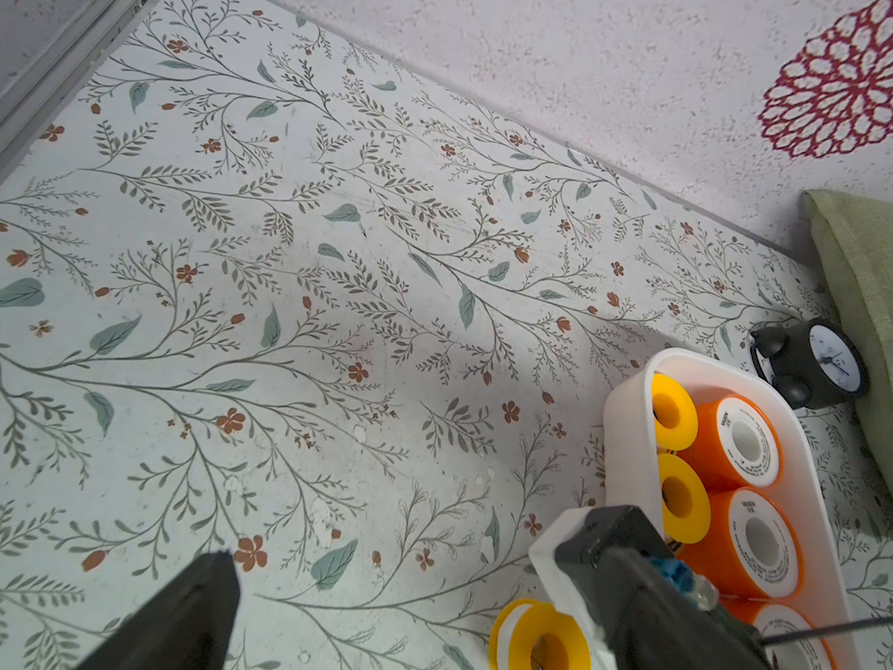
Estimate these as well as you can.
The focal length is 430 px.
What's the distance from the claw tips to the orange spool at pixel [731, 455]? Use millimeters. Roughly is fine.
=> It's 341 mm.
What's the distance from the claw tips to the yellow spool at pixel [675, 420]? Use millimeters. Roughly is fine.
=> It's 317 mm.
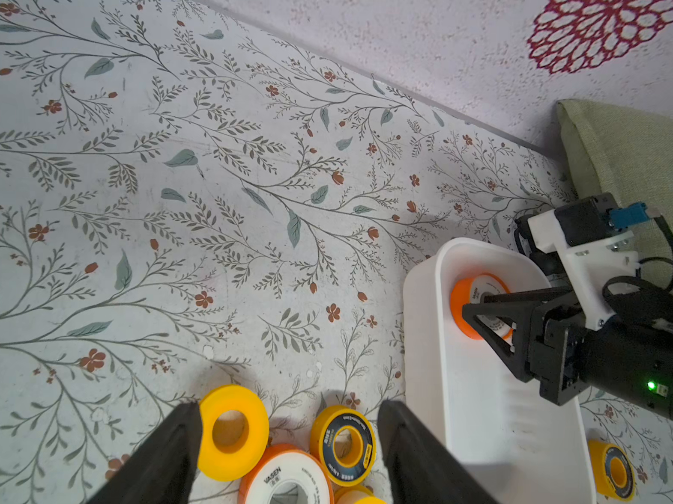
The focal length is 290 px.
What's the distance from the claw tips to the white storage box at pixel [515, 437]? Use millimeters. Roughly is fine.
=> It's 347 mm.
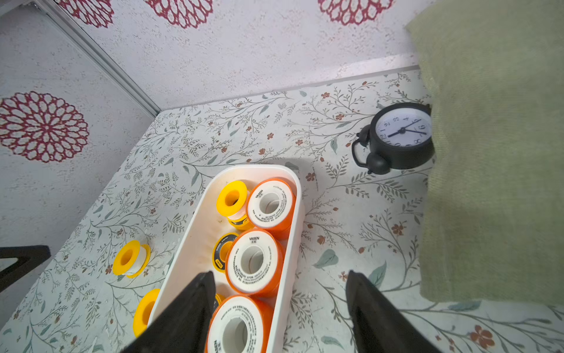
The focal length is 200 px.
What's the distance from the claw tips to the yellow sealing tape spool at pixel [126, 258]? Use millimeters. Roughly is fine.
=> It's 414 mm.
